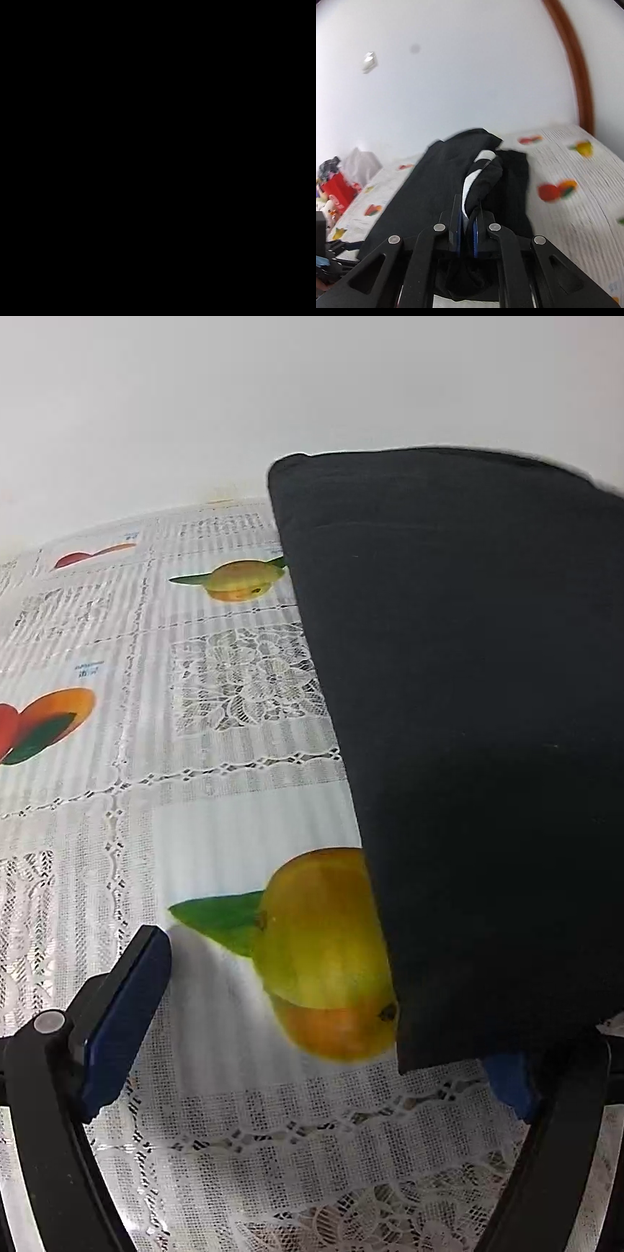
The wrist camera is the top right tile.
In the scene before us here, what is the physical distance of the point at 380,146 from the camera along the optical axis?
0.653 m

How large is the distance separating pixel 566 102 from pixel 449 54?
1.707 feet

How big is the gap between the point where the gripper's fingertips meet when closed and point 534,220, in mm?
139

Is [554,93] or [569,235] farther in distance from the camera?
[554,93]

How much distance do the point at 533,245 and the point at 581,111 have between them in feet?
2.010

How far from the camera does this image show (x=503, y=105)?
1.763 ft

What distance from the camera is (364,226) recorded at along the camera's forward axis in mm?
296

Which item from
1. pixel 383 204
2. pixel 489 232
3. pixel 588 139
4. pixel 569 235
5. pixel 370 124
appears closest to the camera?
pixel 489 232

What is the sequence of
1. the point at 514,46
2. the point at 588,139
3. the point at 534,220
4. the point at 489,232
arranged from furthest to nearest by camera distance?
the point at 514,46, the point at 588,139, the point at 534,220, the point at 489,232

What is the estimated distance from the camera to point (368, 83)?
0.516m

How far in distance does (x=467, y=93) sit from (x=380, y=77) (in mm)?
415

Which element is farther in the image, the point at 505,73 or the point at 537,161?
the point at 505,73

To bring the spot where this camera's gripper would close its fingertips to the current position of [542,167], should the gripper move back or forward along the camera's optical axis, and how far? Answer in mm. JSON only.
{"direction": "forward", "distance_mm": 172}

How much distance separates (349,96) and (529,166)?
0.878 m

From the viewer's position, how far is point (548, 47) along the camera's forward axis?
41.2cm

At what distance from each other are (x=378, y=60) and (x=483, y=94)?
1.675ft

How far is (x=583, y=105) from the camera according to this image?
1.392 ft

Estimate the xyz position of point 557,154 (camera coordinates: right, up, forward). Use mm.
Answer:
(216, 1, 316)

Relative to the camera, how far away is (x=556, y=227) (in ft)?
0.551

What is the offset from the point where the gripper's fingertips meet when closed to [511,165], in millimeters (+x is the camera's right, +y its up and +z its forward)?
(91, 18, 169)

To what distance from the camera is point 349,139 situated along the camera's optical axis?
0.648 metres

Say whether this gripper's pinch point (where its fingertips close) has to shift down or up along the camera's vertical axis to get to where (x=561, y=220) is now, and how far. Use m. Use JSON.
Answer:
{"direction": "down", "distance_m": 0.058}

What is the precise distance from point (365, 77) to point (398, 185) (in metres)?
0.553

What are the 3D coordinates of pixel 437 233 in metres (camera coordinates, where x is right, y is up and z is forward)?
(-0.017, -0.041, 0.067)

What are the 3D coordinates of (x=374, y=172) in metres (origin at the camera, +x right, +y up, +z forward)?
(-0.526, -0.099, 0.679)

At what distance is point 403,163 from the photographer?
23.12 inches

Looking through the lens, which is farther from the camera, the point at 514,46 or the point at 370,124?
the point at 370,124
